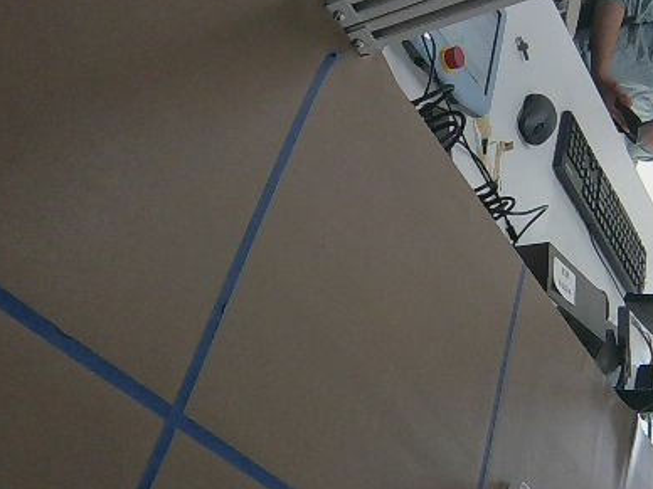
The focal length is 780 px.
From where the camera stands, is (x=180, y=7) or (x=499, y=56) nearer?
(x=180, y=7)

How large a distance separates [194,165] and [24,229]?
0.135 metres

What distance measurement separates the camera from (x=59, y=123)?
462mm

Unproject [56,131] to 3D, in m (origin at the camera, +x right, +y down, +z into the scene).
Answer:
(-0.156, -0.065, 0.459)

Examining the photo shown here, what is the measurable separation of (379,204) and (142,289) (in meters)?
0.279

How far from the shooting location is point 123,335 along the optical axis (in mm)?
478

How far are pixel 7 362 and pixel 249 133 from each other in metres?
0.247

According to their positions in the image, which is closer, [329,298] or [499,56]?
[329,298]

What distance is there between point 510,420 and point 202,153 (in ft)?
1.636

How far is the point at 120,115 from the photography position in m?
0.496

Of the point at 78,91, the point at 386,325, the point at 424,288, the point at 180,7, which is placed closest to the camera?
the point at 78,91

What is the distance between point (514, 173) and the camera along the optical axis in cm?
119.6

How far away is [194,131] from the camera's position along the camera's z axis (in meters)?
0.543

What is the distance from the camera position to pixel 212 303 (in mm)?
537

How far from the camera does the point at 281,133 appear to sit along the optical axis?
61.6 centimetres

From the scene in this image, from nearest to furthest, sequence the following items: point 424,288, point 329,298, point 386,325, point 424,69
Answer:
point 329,298, point 386,325, point 424,288, point 424,69

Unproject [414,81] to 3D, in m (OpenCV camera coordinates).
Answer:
(0.112, -0.207, 0.984)

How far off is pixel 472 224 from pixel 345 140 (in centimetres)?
22.8

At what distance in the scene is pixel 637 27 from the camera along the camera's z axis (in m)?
1.988

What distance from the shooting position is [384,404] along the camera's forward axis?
0.680 meters

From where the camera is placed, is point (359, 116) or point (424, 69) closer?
point (359, 116)

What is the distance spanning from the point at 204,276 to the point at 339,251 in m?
0.153

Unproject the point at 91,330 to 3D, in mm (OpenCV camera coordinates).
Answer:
(-136, 50, 461)
